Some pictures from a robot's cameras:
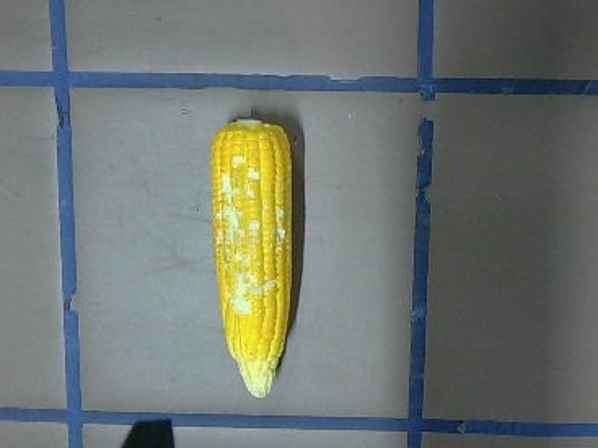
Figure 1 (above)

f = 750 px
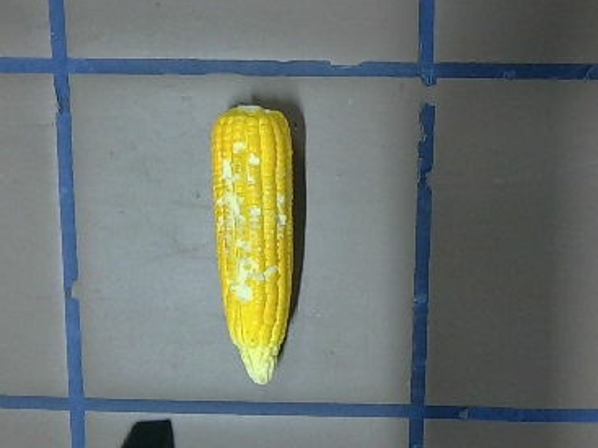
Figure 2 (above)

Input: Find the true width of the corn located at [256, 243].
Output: 0.049 meters
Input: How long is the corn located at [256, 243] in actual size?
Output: 0.187 meters
